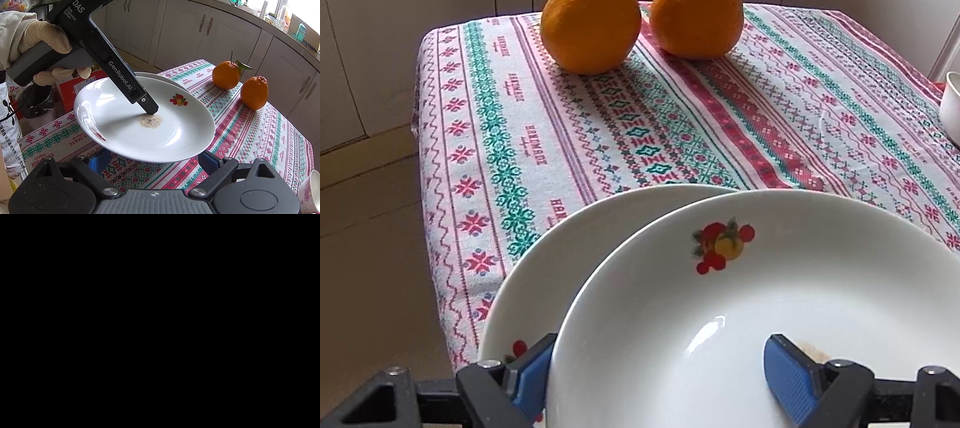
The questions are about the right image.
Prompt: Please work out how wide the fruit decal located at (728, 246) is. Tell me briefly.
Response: About 1.6 centimetres, judging by the image.

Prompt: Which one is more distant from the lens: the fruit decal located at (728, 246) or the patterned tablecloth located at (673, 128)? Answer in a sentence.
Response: The patterned tablecloth is further away.

